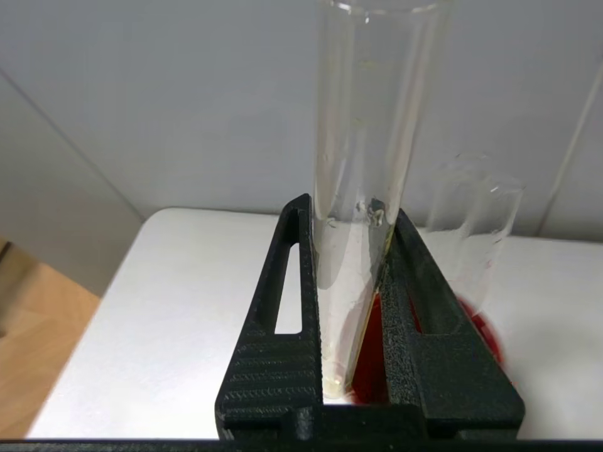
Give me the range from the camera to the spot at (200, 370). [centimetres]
Roughly 33.5 cm
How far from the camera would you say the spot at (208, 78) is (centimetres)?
Roughly 28.0 cm
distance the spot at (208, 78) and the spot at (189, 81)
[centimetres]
Roughly 1.6 cm
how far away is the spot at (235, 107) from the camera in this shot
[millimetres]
Roughly 297 mm
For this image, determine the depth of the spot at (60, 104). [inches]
Roughly 13.5 in
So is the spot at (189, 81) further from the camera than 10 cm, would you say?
Yep
